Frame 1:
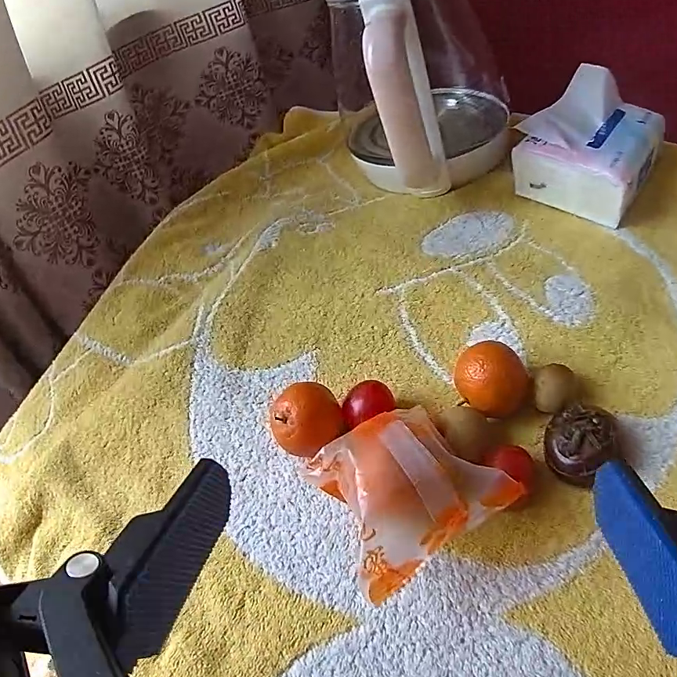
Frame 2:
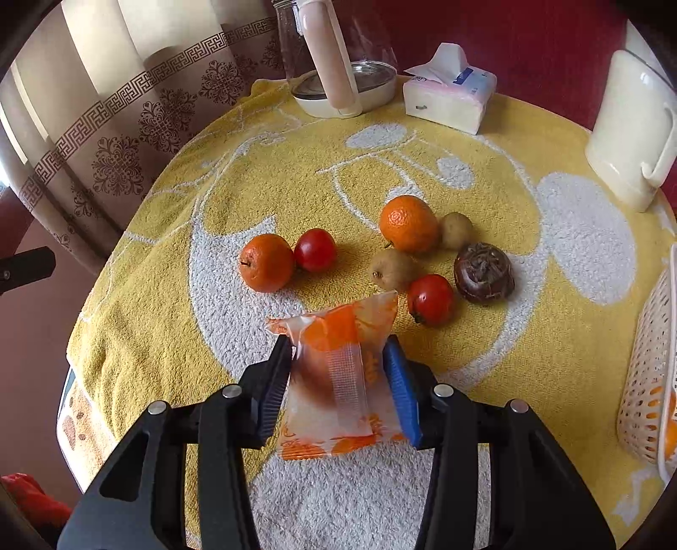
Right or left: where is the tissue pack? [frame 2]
right
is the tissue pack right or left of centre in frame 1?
right
